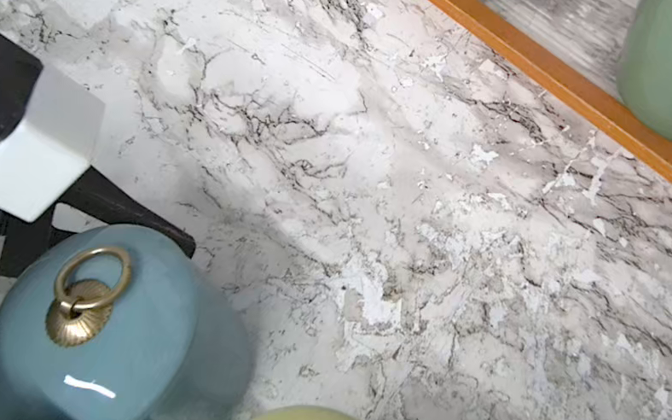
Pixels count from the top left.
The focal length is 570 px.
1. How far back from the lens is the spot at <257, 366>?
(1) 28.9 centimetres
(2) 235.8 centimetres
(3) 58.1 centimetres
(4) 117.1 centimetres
1
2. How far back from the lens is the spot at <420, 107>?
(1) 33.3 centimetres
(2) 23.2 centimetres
1
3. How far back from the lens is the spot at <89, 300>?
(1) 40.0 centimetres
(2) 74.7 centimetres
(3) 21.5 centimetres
3
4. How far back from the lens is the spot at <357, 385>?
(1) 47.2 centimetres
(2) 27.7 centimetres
2
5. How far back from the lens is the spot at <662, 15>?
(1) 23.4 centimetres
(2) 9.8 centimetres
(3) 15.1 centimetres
1
